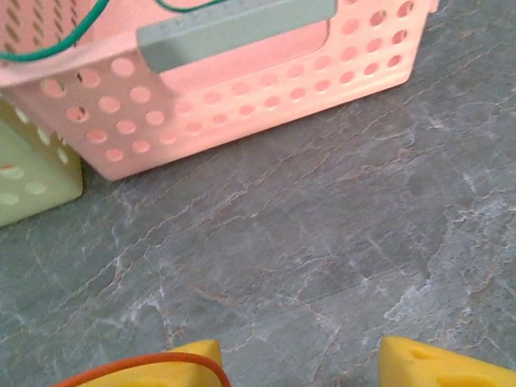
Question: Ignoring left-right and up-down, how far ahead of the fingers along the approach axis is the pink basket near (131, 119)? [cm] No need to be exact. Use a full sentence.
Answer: The along-axis distance from the fingertips to the pink basket near (131, 119) works out to 11cm.

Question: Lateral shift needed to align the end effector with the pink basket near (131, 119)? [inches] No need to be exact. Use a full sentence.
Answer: The left-right offset of the pink basket near (131, 119) with respect to the end effector is 3in to the left.

